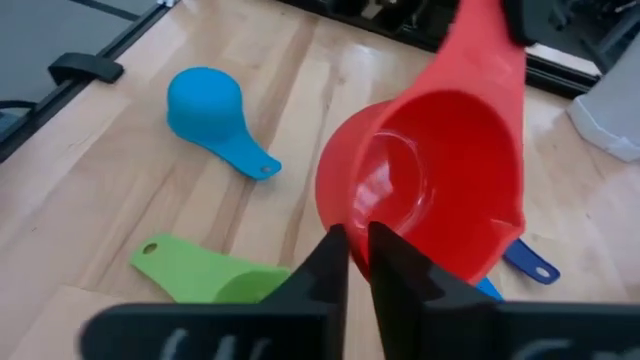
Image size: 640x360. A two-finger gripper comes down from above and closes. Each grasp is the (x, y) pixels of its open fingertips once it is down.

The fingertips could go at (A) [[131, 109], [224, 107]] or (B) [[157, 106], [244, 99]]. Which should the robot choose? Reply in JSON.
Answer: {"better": "B", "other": "finger_hits_object"}

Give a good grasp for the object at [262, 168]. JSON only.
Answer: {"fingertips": [[183, 142], [249, 103]]}

